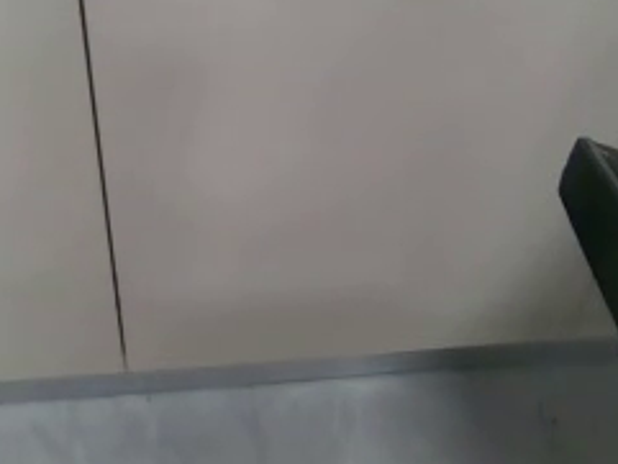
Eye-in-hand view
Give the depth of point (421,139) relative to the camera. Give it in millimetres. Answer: 619 mm
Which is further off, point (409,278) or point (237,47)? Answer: point (409,278)
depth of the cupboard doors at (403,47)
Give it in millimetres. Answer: 556 mm
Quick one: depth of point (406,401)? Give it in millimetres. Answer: 911 mm
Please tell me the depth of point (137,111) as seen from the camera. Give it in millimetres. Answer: 552 mm
